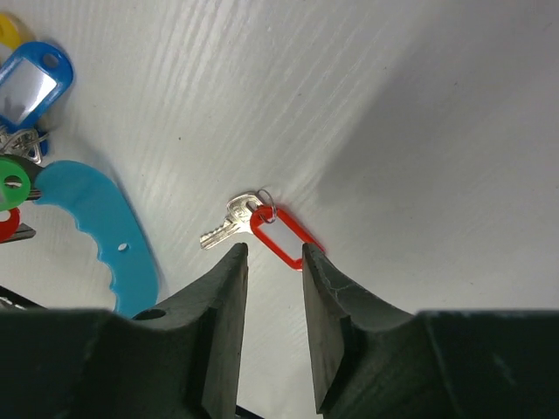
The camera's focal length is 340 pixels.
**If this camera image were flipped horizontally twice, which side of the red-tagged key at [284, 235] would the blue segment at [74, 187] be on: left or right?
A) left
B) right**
A)

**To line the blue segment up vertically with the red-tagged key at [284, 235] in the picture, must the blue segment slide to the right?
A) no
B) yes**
B)

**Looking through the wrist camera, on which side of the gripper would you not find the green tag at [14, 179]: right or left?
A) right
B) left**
A)

